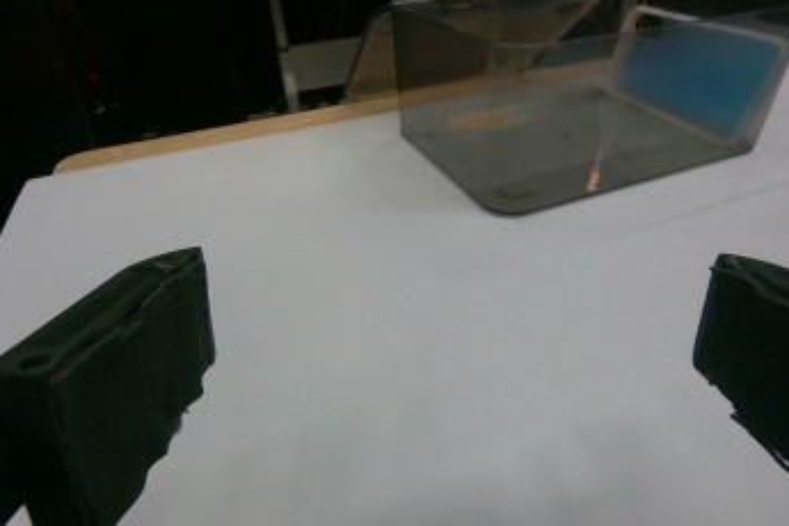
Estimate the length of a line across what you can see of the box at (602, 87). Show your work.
Physical size ≈ 25.7 cm
Opposite edges: (401, 112), (786, 65)
Apparent size = √((786 - 401)² + (112 - 65)²) = 388 px
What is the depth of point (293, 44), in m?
1.633
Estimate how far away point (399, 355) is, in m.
0.213
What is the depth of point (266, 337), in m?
0.225
